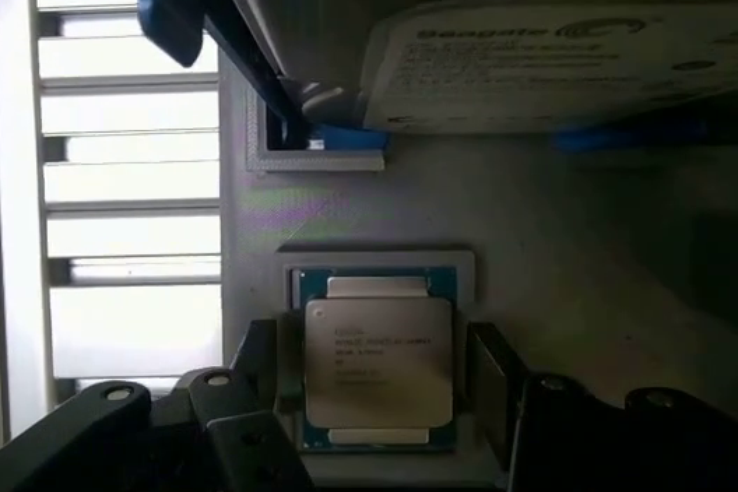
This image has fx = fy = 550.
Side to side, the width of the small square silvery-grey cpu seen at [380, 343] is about 1.6 in.
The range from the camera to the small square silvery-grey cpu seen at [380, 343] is 6.1 in.
